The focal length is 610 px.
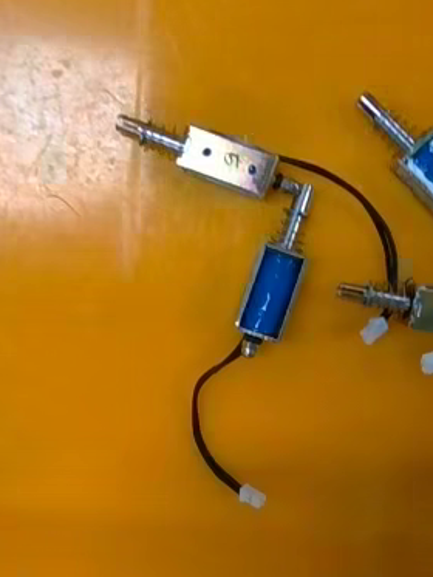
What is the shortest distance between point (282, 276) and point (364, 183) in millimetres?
43

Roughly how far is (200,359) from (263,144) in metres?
0.08

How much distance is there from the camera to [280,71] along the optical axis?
0.666ft

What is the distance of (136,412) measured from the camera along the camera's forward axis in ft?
0.71

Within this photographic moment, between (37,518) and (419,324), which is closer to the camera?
(419,324)

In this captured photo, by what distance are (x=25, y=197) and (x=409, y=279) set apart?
0.13m

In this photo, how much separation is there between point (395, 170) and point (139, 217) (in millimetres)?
85

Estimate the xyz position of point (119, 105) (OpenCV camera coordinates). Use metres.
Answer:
(-0.032, -0.060, 0.203)

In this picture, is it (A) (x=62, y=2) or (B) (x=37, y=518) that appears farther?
(B) (x=37, y=518)

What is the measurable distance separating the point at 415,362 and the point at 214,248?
0.264 ft

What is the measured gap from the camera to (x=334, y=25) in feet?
0.66

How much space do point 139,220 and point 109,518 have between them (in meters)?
0.11

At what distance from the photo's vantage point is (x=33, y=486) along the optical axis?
219mm

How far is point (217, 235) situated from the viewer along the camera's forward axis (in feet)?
0.69

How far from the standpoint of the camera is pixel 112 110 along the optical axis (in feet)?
0.67

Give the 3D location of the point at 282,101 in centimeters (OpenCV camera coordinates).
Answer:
(2.1, -6.1, 20.4)

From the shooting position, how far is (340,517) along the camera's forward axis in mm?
222

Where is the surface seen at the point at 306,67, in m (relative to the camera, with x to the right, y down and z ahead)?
(0.029, -0.072, 0.203)

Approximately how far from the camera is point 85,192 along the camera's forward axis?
20.7cm

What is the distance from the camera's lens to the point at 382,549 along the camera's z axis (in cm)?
22.4

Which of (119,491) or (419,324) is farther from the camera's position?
(119,491)
